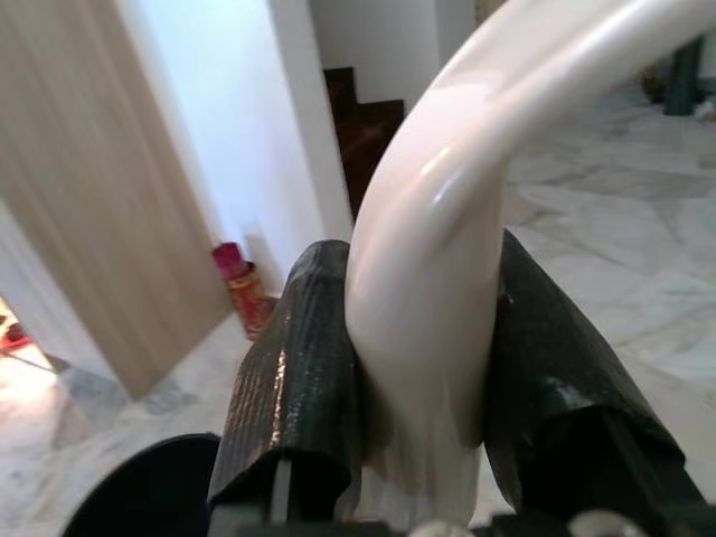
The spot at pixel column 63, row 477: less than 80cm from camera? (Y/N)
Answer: N
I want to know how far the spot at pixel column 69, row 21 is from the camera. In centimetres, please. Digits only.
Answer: 96.1
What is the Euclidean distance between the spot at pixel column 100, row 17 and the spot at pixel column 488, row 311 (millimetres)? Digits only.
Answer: 1250
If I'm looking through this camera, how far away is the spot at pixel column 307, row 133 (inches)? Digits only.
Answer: 40.9
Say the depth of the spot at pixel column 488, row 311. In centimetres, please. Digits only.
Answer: 6.0
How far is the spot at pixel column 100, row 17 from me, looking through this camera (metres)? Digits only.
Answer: 1.012
